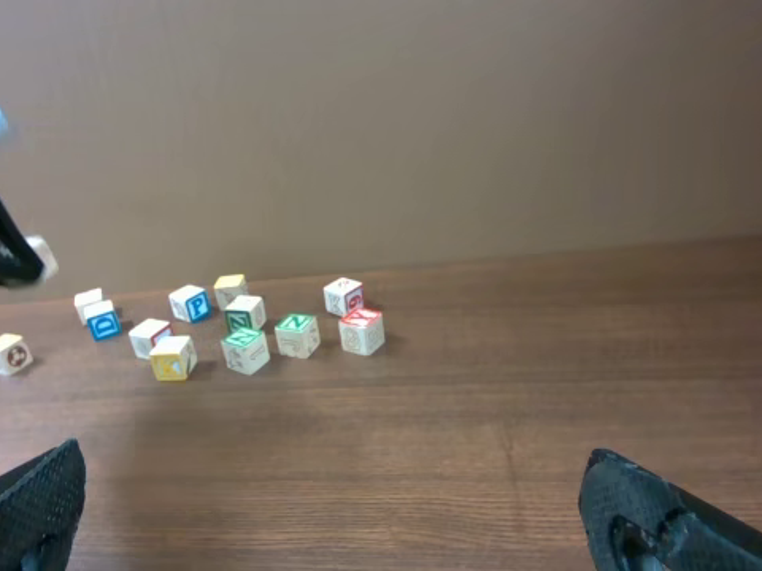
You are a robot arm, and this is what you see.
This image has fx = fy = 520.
Right now, the large white cube located at column 245, row 346 is 14.6 inches from the gripper tips.
